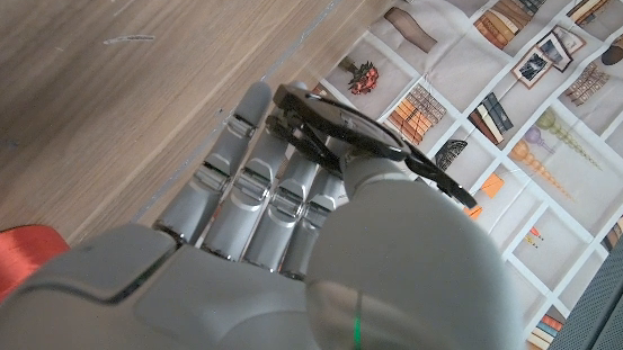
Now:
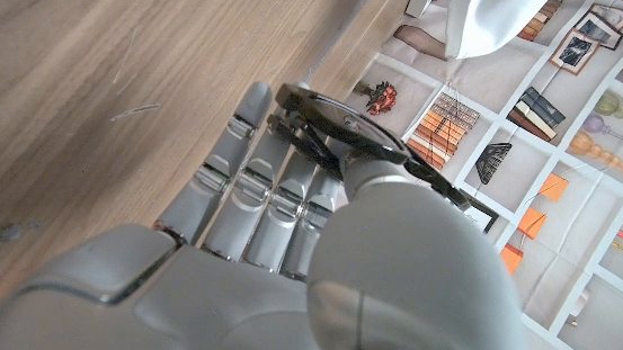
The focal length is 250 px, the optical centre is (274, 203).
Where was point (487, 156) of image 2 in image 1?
[445, 150]
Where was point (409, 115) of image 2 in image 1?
[386, 100]
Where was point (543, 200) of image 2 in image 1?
[482, 196]
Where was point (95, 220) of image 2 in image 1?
[74, 149]
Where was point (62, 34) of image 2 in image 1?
out of view
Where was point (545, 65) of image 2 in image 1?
[507, 75]
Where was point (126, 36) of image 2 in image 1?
out of view
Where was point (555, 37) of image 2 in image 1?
[520, 50]
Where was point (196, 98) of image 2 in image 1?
[191, 38]
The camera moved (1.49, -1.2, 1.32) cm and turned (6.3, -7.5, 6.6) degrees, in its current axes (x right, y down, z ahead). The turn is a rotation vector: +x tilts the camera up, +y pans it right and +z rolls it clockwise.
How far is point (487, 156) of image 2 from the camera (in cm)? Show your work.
In image 1: (445, 150)
Lens distortion: small
Without the rotation = (445, 150) rotated by (-6.3, 7.5, -6.6) degrees = (487, 151)
Disparity in y = 151 - 156 = -5 px, too small to triangulate
Estimated depth ≈ 59.8 cm
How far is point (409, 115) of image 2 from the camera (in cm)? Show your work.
In image 1: (386, 100)
Lens distortion: small, but non-square pixels can throw off triangulation
Estimated depth ≈ 64.3 cm
